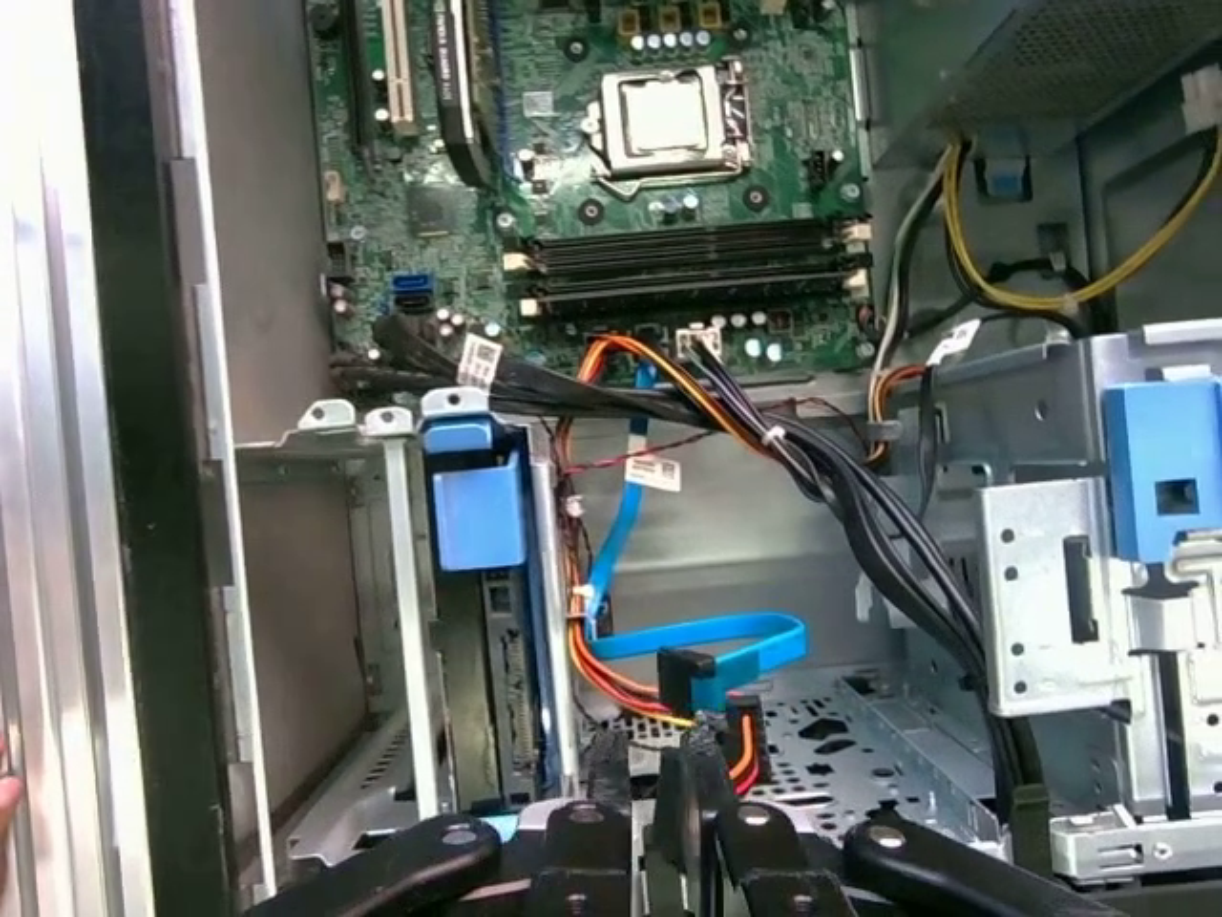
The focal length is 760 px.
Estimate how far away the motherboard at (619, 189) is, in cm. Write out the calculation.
Physical size: about 24.2 cm
Edge pixels: (323, 189), (865, 189)
Size in the image = 865 - 323 = 542 px
Distance from the camera = focal length * physical size / size in the image = 760 * 24.2 / 542 = 33.9 cm
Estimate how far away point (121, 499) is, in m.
0.181
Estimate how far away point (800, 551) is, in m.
0.360
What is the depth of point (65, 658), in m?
0.356
